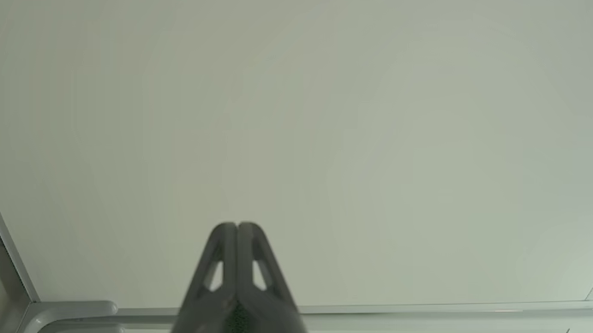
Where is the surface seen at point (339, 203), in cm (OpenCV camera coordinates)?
(7.7, 6.6, 76.0)

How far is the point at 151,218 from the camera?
73.7 cm

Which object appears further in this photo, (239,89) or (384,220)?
(384,220)

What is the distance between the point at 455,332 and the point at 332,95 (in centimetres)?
61.2

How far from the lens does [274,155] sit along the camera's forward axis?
700mm

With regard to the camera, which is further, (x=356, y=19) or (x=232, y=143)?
(x=232, y=143)

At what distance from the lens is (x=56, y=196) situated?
693 mm

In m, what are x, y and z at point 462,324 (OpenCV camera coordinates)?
(0.356, 0.339, 0.910)

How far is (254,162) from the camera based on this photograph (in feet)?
2.30

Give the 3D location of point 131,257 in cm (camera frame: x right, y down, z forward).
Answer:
(-32.1, 17.6, 77.6)

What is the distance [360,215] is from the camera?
778 millimetres

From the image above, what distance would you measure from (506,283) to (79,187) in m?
0.86

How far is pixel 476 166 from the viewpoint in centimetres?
74.9

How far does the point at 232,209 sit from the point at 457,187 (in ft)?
1.30

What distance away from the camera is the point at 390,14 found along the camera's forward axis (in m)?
0.61

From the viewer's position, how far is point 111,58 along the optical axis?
59.2 centimetres

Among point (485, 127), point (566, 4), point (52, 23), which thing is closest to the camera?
point (52, 23)

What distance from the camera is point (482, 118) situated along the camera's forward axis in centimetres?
70.7

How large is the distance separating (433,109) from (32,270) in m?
0.80

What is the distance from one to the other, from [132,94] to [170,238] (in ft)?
0.93

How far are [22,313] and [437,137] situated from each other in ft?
3.08

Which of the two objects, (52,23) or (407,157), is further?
(407,157)

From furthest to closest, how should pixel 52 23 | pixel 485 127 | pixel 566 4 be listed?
1. pixel 485 127
2. pixel 566 4
3. pixel 52 23
